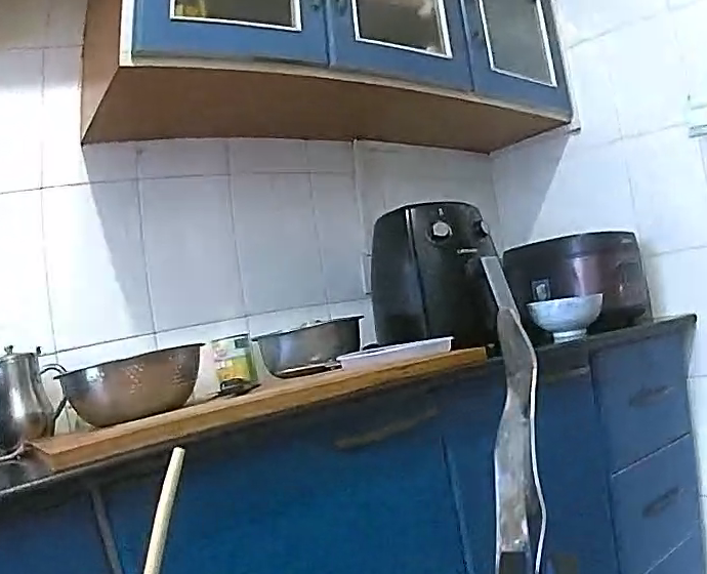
(1) Is the separation between the spot at pixel (225, 228) and the camera under 0.68 meters?
Solution: no
(2) quick q: the spot at pixel (366, 137) farther from cam than the spot at pixel (653, 505)?
Solution: yes
(3) Estimate depth: the spot at pixel (361, 166). (Unit: metres)
Solution: about 1.49 meters
(4) Is the spot at pixel (120, 129) nearer to the camera than the spot at pixel (288, 186), or the other way round?
Solution: the spot at pixel (120, 129)
(5) What distance separates the spot at pixel (457, 59) from the camera? (Unit: metres)
Solution: about 1.28 meters
(6) If you stretched a string from the spot at pixel (457, 59) straight to the spot at pixel (120, 129), how long would it be? (Unit: metres)
Solution: about 0.69 meters
